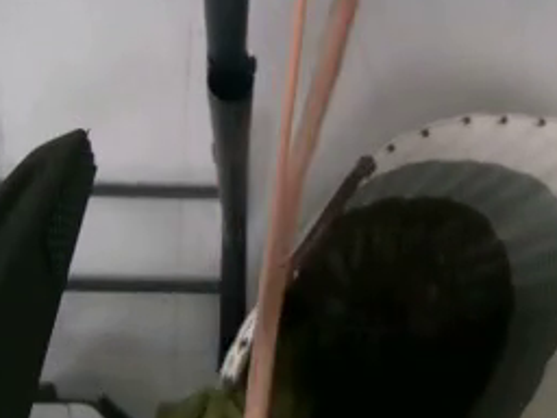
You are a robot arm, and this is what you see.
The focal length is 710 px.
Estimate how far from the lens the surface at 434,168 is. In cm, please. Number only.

80.2

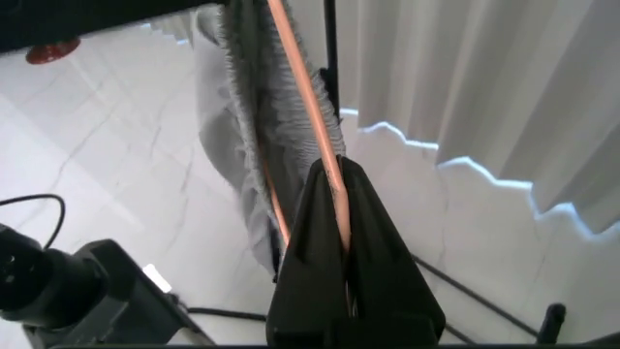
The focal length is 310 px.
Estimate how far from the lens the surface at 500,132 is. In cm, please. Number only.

114.3

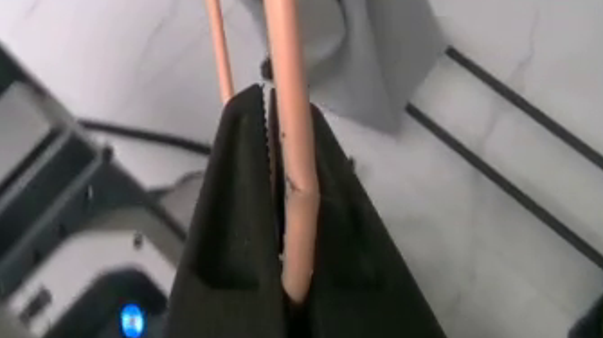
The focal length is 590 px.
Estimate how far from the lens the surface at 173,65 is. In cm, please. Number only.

120.7

